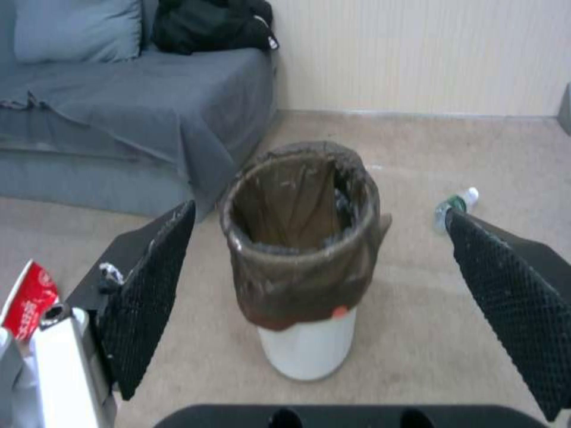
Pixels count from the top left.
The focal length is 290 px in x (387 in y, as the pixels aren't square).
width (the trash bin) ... 226 mm.
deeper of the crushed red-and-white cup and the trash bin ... The crushed red-and-white cup.
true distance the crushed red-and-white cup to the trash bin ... 702 mm.
